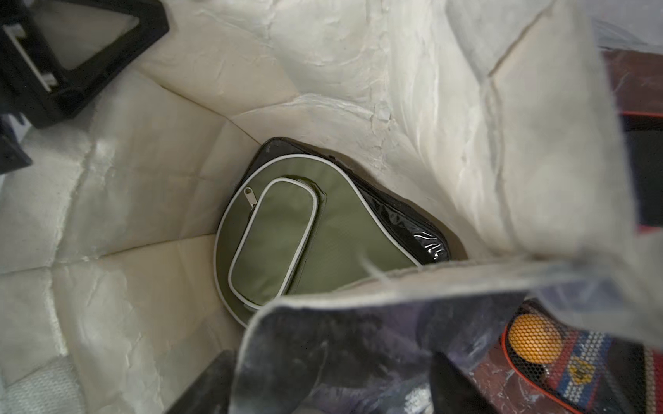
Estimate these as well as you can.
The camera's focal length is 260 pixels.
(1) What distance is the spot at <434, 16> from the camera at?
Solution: Around 0.102 m.
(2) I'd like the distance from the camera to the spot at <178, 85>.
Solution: Around 0.206 m.
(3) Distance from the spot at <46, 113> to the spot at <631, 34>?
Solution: Around 0.577 m.
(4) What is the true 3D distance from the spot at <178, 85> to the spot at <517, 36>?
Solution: Around 0.222 m.
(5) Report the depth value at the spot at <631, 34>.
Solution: Around 0.334 m.
